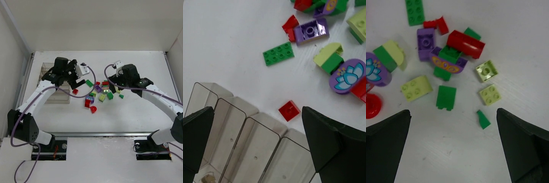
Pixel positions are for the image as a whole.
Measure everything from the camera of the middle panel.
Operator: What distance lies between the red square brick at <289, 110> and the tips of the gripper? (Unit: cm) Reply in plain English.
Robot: approx 16.6 centimeters
